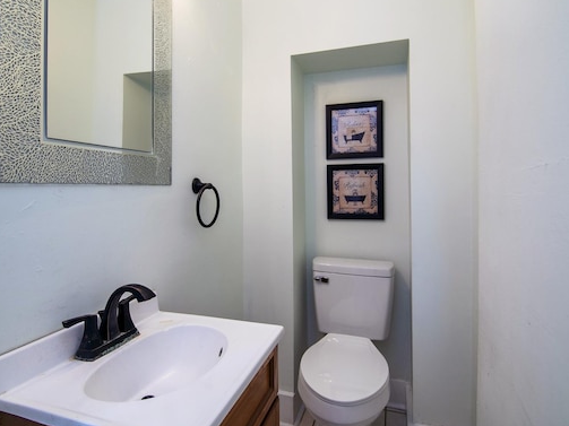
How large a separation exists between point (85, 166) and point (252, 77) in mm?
1194

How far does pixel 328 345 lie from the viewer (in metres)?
1.60

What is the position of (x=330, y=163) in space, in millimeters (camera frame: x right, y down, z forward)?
(288, -317, 1940)

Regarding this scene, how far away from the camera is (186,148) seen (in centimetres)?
124

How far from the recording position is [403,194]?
185 cm

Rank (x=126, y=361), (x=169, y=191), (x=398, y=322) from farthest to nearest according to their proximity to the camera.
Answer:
(x=398, y=322), (x=169, y=191), (x=126, y=361)

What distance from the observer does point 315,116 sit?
1.97 m

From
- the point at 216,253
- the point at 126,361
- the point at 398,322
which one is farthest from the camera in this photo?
the point at 398,322

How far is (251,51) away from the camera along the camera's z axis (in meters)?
1.72

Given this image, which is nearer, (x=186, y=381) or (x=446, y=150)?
(x=186, y=381)

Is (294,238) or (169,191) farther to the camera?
(294,238)

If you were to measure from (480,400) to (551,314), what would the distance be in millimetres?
762

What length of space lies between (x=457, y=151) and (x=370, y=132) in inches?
21.0

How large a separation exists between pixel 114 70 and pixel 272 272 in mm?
1210

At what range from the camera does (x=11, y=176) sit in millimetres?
608

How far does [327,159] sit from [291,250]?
0.65 metres

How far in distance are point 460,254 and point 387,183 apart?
58 centimetres

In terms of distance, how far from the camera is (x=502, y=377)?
35.9 inches

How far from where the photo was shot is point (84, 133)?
0.80 m

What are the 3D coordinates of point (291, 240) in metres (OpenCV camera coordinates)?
(0.03, 0.15, 1.68)

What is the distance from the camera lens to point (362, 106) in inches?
73.9

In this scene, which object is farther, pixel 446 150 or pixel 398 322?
pixel 398 322

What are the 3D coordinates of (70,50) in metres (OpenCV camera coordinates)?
(-0.56, -0.42, 0.75)
